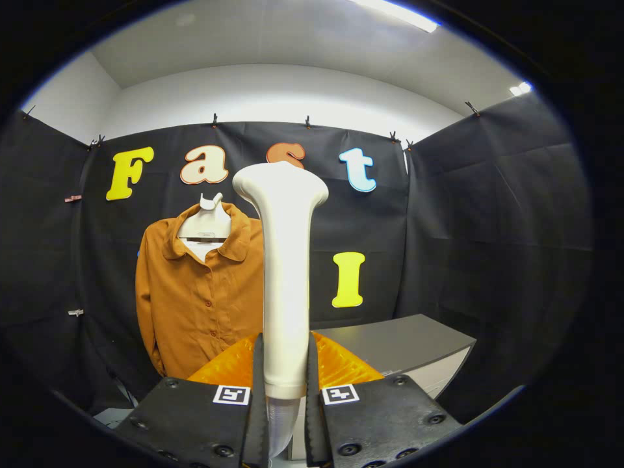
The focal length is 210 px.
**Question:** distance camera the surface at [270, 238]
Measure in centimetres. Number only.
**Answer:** 13.1

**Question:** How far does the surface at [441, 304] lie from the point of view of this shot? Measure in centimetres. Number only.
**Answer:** 92.1

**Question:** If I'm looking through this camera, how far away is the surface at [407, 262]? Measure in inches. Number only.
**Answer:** 44.2

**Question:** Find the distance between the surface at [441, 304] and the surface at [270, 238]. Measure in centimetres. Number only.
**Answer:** 114.7

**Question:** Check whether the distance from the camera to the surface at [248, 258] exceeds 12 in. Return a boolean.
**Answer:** true

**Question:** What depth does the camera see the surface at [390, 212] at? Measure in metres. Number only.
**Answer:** 1.115

